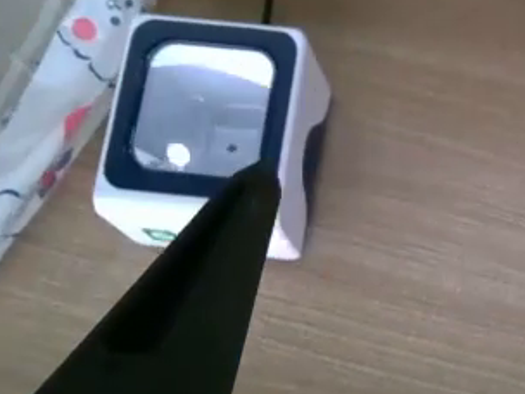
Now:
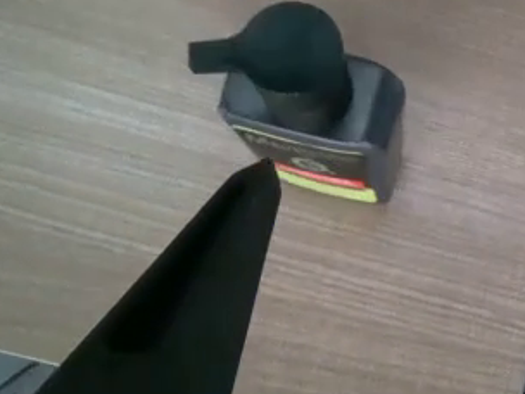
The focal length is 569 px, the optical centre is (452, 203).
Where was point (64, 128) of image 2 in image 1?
[496, 323]
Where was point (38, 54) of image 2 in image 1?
[458, 249]
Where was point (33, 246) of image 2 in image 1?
out of view
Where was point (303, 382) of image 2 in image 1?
out of view
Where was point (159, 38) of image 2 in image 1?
out of view
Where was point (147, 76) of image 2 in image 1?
out of view
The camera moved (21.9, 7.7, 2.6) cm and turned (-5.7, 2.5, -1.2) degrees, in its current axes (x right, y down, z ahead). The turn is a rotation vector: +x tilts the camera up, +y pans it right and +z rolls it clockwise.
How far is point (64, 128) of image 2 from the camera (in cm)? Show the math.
Same point in image 1: (496, 323)
Lens distortion: small
Corrected for the turn = (496, 323) rotated by (5.7, -2.5, 1.2) degrees = (469, 265)
Shift in x = 469 - 64 = 405 px
Pixels from centre = 469 - 452 = 17 px
Depth = (focal length × move right - pixels from centre × move ahead) / shift = (569 × 21.9 - 17 × 2.6) / 405 = (12461.1 - 44.2) / 405 = 12416.9 / 405 = 30.7 cm
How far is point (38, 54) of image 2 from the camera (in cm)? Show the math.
Same point in image 1: (458, 249)
Lens distortion: small
Corrected for the turn = (458, 249) rotated by (5.7, -2.5, 1.2) degrees = (433, 192)
Shift in x = 433 - 38 = 395 px
Pixels from centre = 433 - 452 = -19 px
Depth = (focal length × move right - pixels from centre × move ahead) / shift = (569 × 21.9 - (-19) × 2.6) / 395 = (12461.1 - (-49.4)) / 395 = 12510.5 / 395 = 31.7 cm
